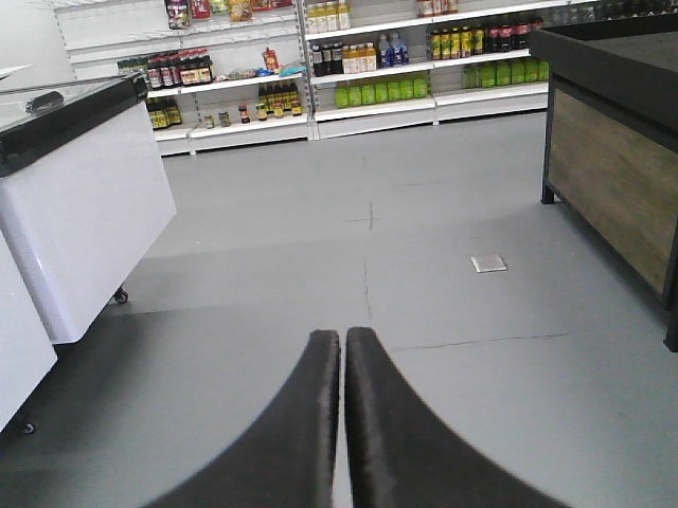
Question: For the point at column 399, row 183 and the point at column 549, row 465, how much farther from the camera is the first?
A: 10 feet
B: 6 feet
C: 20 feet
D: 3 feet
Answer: B

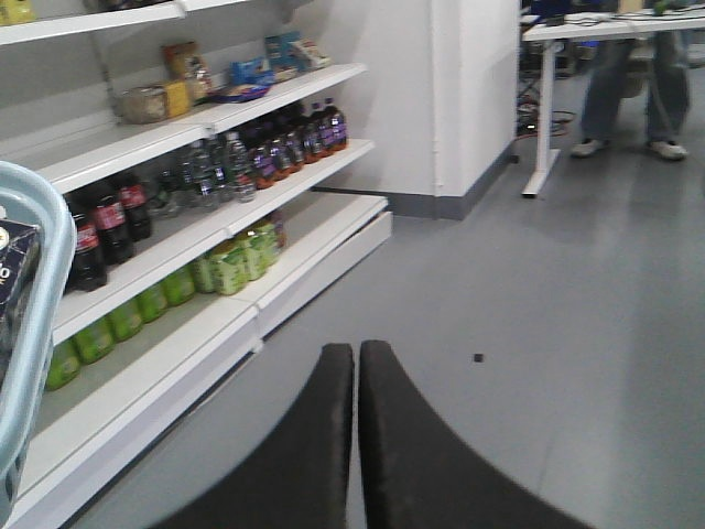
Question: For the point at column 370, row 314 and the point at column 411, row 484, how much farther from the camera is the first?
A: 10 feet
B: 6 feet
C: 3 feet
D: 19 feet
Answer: B

